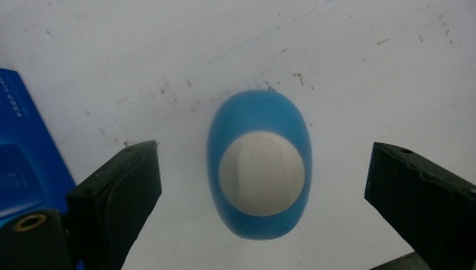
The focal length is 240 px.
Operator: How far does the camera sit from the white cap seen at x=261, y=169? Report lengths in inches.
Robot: 3.4 inches
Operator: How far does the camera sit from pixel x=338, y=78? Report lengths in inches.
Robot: 10.6 inches
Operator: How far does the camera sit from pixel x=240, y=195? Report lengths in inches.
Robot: 3.5 inches
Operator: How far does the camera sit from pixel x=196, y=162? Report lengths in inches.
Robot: 11.2 inches
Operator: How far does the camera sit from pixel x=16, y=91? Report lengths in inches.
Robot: 10.6 inches
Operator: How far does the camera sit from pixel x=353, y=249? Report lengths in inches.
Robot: 11.3 inches
